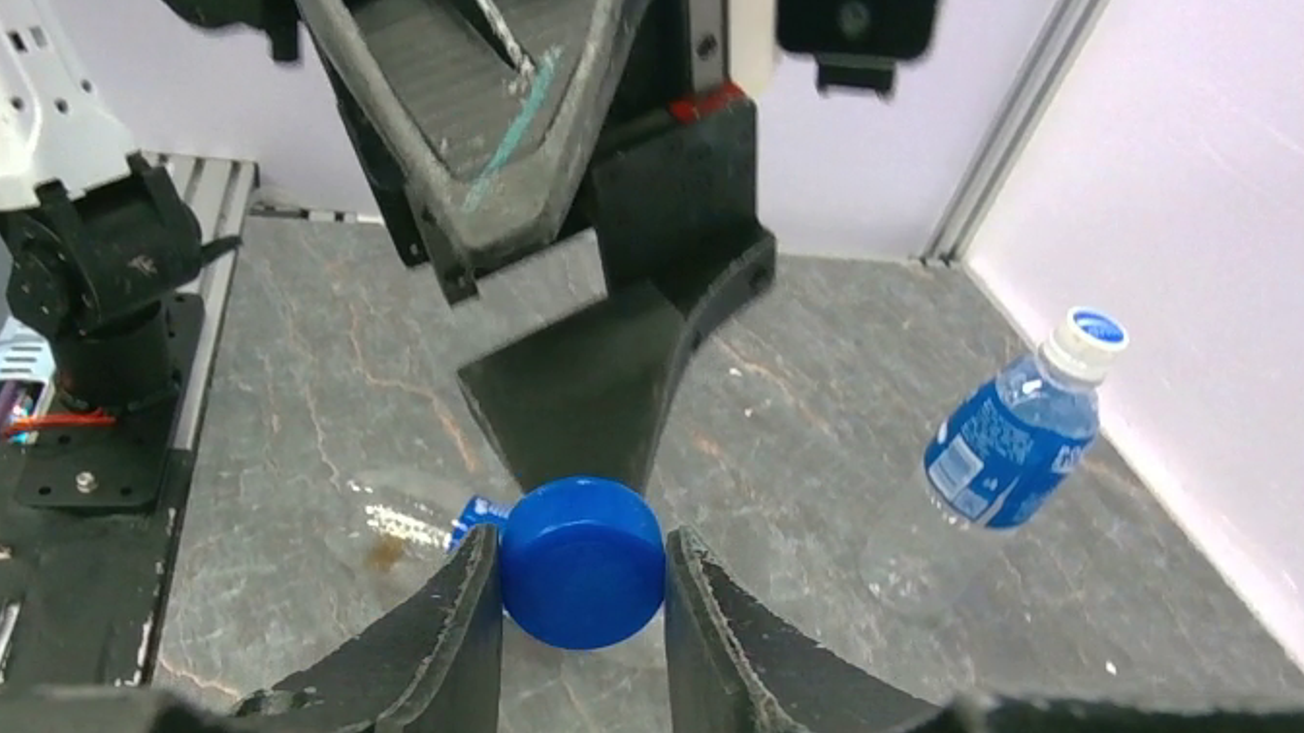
Question: Depth check: which is nearer the camera, the blue cap at (585, 561) or the bottle at (1002, 454)?
Answer: The blue cap

Question: width of the bottle at (1002, 454)?
Answer: 6.4 centimetres

Question: Between the bottle at (1002, 454) and the blue cap at (585, 561), what's the distance?
Answer: 36.0 centimetres

